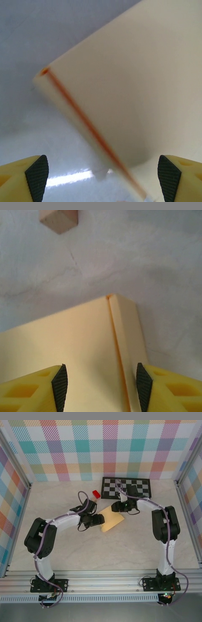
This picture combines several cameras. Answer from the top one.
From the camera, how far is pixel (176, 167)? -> It's 72 millimeters away.
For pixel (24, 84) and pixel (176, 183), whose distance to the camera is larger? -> It's pixel (24, 84).
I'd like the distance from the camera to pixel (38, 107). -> Close to 116 millimeters.
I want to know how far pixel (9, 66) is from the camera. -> Approximately 106 millimeters.
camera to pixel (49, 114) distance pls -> That's 120 millimeters.
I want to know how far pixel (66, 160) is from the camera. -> It's about 129 millimeters away.
